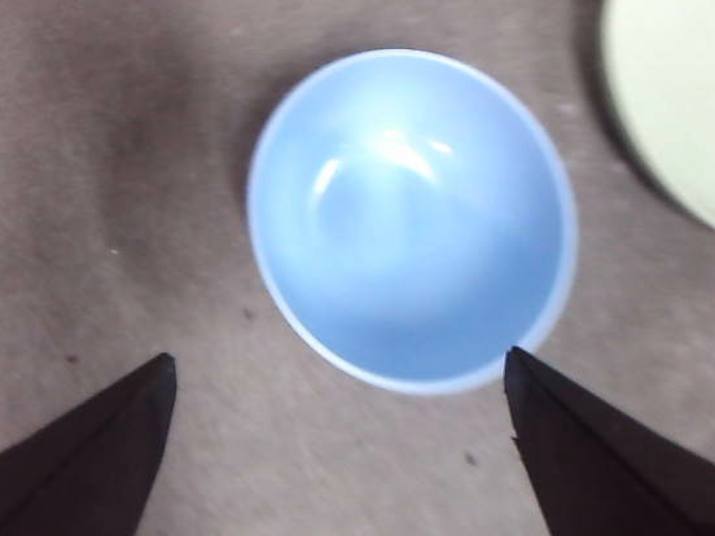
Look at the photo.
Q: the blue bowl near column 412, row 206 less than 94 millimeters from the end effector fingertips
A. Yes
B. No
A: B
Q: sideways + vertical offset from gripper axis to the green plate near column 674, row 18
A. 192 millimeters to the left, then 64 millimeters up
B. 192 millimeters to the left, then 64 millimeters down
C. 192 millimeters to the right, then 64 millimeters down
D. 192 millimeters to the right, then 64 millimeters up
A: D
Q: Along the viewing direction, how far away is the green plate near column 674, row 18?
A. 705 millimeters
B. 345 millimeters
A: B
